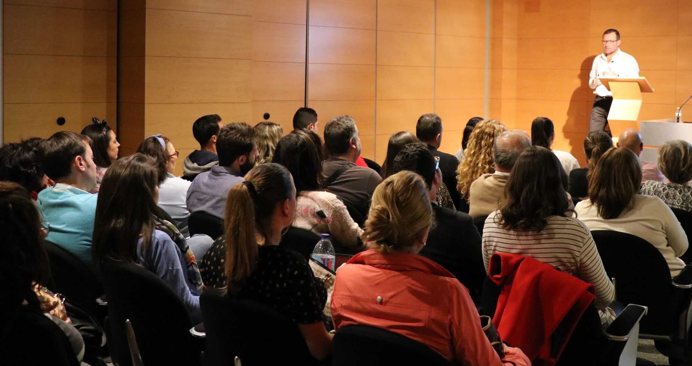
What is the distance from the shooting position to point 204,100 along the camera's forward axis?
23.2 ft

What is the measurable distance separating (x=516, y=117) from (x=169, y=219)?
351 inches

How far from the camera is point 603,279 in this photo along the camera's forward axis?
8.29 ft

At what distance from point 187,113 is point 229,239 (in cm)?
513

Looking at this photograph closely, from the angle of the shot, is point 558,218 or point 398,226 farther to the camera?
point 558,218

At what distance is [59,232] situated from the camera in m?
2.95

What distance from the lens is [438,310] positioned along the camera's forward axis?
5.93ft

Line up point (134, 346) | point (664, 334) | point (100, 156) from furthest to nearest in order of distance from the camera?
point (100, 156) > point (664, 334) > point (134, 346)

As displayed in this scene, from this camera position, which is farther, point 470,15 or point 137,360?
point 470,15

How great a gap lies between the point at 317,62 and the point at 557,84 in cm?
421

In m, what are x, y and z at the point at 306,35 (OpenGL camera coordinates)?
(-0.50, 1.86, -8.59)

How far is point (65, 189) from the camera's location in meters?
3.03

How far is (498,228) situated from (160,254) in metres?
1.28

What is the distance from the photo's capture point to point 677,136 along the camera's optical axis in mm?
7941

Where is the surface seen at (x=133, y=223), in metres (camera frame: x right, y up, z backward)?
(-0.77, -0.15, -2.48)

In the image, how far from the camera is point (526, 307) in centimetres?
224

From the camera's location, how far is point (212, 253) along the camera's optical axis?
90.4 inches

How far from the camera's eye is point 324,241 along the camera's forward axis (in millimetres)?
3012

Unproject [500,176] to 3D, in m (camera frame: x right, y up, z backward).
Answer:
(0.83, 0.03, -3.66)

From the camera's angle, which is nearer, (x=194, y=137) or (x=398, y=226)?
(x=398, y=226)

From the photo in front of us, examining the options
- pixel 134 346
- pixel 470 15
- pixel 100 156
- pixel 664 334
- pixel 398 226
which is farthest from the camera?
pixel 470 15

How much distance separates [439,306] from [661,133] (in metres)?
7.24

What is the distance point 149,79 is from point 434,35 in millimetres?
4970
